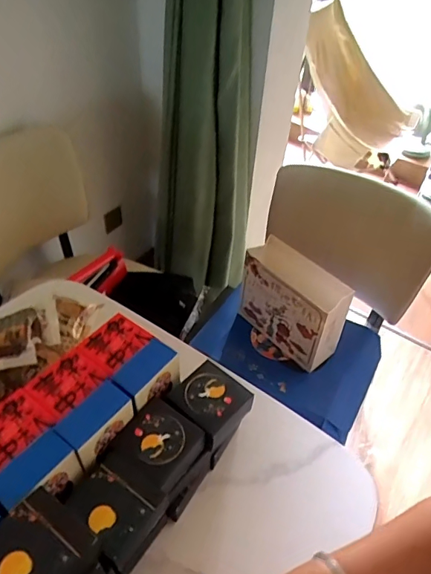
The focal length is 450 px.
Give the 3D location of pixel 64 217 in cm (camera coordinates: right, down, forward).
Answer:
(-44.3, -20.2, 132.5)

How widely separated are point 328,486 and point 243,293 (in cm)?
58.9

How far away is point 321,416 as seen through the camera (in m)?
1.030

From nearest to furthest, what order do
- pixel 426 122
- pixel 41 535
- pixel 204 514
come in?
1. pixel 41 535
2. pixel 204 514
3. pixel 426 122

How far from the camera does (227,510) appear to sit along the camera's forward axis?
0.632 meters

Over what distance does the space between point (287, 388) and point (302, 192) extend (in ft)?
1.730

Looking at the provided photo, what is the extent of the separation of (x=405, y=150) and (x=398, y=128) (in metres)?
0.115

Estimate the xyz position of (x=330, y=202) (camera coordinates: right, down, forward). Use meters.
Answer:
(0.308, -0.227, 1.213)

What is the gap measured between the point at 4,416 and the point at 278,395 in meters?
0.649

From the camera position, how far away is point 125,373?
584 mm

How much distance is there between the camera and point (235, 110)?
1362 millimetres

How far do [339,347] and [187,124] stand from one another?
0.826 meters

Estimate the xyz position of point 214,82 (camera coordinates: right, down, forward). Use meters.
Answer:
(-0.003, -0.597, 1.317)

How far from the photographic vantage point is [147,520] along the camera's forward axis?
0.500 m

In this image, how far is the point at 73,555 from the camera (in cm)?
42.6

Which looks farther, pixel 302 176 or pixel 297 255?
pixel 302 176

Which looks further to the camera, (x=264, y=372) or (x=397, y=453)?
(x=397, y=453)

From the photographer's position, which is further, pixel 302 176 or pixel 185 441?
pixel 302 176

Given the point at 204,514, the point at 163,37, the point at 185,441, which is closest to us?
the point at 185,441

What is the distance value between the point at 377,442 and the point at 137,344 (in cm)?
113.0

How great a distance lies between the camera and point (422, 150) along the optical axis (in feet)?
7.743

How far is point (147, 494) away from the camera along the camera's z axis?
515 mm

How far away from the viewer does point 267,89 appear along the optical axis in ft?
8.374
